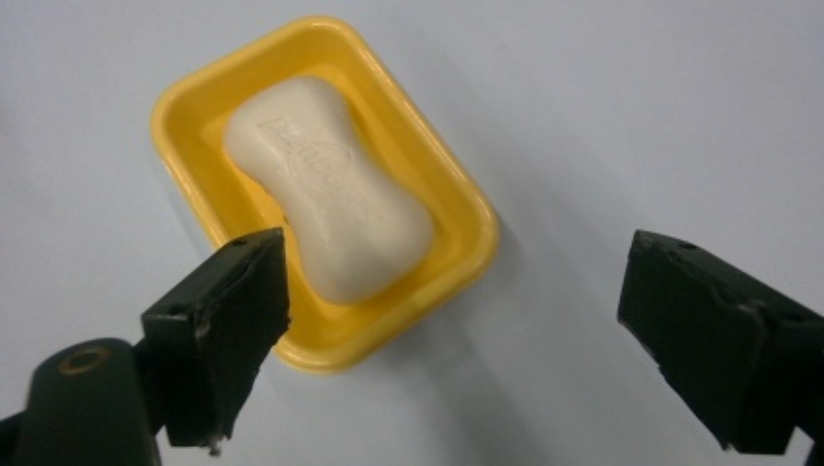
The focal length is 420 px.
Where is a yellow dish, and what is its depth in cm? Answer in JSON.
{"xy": [335, 334], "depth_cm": 15.3}
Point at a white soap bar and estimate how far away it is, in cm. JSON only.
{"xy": [358, 220], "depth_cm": 14.6}
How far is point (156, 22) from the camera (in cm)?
21.6
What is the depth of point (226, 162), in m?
0.181
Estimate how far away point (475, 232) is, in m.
0.156
